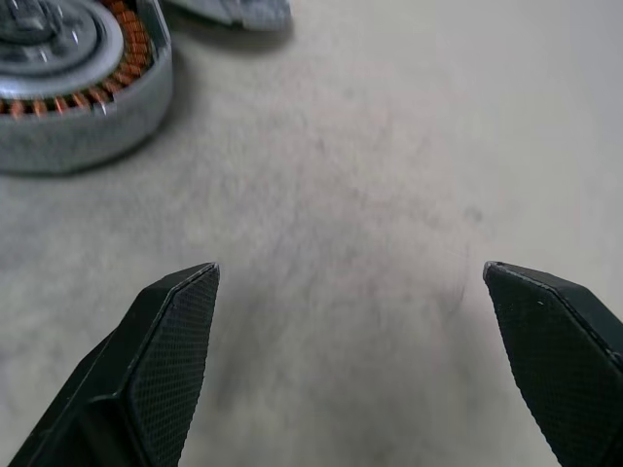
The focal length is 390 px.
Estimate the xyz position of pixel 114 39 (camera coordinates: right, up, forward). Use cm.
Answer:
(-6.9, 7.0, 13.6)

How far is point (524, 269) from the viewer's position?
9.1cm

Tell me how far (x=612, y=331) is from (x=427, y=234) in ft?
0.34

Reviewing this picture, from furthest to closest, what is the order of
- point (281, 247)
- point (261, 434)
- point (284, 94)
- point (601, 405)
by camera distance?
point (284, 94) → point (281, 247) → point (261, 434) → point (601, 405)

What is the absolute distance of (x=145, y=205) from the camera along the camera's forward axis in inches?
5.23

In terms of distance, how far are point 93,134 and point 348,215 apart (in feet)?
0.31

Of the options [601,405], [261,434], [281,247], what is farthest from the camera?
[281,247]

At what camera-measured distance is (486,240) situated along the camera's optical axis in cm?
17.3

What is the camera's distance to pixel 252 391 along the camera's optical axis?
115 mm

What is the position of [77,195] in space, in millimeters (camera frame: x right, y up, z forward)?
(-77, 13, 128)

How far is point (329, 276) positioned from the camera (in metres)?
0.14

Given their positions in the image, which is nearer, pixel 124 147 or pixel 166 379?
pixel 166 379

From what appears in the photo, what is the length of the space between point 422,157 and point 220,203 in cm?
10.4

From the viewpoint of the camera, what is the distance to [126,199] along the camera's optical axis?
13.2cm

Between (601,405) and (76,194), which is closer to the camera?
(601,405)

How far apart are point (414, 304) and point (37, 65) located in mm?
152

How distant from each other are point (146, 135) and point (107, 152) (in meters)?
0.02

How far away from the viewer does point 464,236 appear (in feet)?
0.56

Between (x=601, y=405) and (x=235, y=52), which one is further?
(x=235, y=52)

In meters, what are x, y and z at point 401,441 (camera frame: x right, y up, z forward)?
(0.030, -0.065, 0.119)

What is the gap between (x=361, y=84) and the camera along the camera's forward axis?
20.1cm

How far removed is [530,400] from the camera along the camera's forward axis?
0.08 m

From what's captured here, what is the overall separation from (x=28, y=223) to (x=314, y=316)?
9.7 centimetres
